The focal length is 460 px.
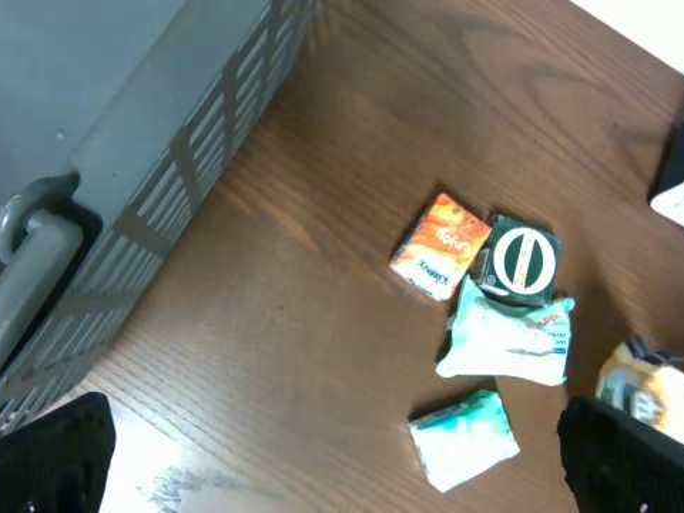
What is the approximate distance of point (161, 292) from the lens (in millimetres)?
356

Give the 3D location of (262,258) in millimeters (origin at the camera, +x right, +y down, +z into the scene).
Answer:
(-64, 2, 374)

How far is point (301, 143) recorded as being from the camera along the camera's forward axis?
0.393m

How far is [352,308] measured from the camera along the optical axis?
1.256 ft

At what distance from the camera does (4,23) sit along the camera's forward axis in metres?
0.343

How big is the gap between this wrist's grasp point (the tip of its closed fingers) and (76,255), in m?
0.069

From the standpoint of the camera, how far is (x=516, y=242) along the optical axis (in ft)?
1.283

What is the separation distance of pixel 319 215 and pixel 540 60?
0.882ft

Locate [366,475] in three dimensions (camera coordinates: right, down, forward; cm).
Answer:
(2.0, 17.5, 36.8)

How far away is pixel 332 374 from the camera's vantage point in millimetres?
373

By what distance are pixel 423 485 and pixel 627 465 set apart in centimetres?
34.2

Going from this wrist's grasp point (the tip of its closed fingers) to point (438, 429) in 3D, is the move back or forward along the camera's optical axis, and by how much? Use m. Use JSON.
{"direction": "forward", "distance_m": 0.257}

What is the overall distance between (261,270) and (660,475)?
1.075 feet

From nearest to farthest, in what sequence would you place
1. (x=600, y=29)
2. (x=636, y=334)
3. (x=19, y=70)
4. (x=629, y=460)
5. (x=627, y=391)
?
(x=629, y=460) < (x=19, y=70) < (x=627, y=391) < (x=636, y=334) < (x=600, y=29)

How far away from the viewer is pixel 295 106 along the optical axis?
0.396 meters

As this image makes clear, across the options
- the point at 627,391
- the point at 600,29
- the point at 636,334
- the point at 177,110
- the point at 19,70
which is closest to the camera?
the point at 177,110

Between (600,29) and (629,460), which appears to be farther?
(600,29)

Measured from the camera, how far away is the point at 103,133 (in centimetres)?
10.5

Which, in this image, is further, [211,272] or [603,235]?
[603,235]

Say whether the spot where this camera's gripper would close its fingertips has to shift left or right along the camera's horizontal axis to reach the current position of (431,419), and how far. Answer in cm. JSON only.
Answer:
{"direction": "right", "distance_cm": 7.2}

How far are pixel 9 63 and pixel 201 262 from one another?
0.679 ft

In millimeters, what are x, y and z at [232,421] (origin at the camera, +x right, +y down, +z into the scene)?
(-84, 127, 354)

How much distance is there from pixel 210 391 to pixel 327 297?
117 mm

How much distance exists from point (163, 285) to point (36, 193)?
275mm

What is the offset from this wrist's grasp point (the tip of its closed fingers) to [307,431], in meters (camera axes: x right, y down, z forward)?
(-0.025, 0.104, 0.269)

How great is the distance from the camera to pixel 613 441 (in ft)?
0.246

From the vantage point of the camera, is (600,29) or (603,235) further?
(600,29)
